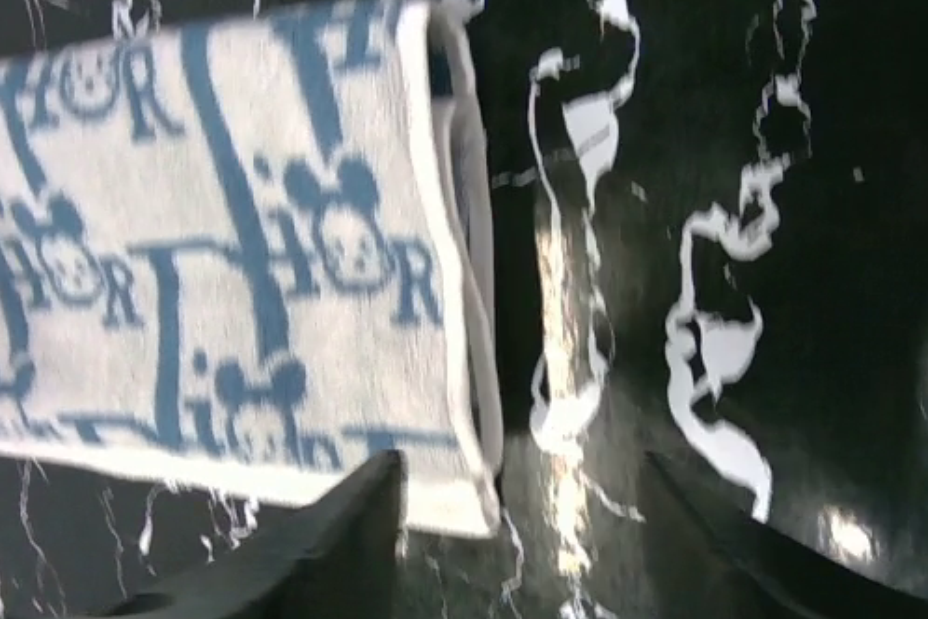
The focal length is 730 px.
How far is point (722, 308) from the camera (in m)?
0.178
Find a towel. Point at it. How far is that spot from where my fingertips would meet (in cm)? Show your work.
Where the fingertips would meet: at (520, 470), depth ≈ 14.9 cm
Towel: at (209, 245), depth ≈ 22.8 cm
Forward = object depth − fingertip depth = 22.8 − 14.9 = 7.9 cm
Right of the fingertips ≈ -9.8 cm
Down from the fingertips ≈ -6.0 cm
Straight-line distance = √(forward² + right² + down²) = √(7.9² + (-9.8)² + (-6.0)²) = 13.9 cm
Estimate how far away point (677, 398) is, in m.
0.188
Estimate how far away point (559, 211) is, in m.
0.187
